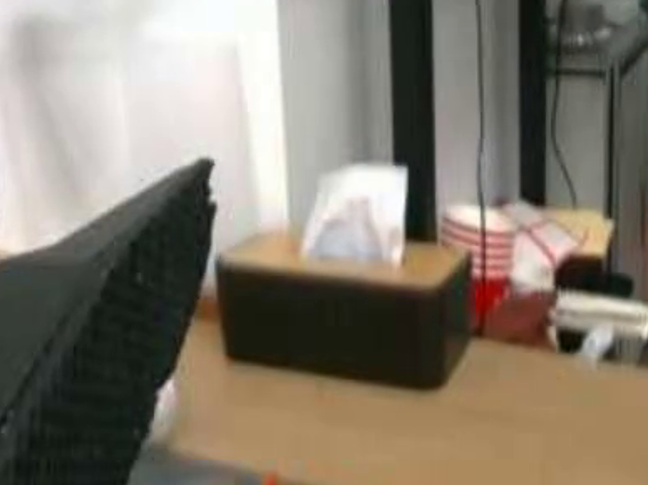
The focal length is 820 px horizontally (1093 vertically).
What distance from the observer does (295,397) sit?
76.4 cm

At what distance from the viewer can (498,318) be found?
113.0 cm

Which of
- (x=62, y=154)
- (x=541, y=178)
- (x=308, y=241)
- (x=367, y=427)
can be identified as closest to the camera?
(x=367, y=427)

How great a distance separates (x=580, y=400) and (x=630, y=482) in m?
0.109

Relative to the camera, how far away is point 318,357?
0.792 meters

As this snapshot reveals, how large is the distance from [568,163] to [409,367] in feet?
3.876

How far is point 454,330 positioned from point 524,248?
51.0 cm

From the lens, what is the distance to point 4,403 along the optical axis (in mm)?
81

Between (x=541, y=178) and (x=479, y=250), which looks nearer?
(x=479, y=250)

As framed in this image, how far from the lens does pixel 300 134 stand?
92.1cm

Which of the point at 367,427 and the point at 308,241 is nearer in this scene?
the point at 367,427

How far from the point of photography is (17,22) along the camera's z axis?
105.6cm

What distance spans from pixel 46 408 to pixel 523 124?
136.2 cm

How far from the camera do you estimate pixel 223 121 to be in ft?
2.848

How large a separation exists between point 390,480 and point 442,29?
1.743 feet

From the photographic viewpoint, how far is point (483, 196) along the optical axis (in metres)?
1.276

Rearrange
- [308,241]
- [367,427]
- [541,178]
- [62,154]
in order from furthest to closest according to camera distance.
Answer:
1. [541,178]
2. [62,154]
3. [308,241]
4. [367,427]

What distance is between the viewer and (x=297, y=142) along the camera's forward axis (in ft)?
3.012

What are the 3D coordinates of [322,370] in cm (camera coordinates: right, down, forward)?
(0.4, 9.1, 79.4)

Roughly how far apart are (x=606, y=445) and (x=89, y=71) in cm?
67.9

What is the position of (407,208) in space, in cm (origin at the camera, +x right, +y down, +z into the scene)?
(10.6, -3.0, 98.4)

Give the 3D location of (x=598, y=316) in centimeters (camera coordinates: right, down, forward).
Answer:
(43.2, 9.1, 123.2)

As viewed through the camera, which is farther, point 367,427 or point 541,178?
point 541,178
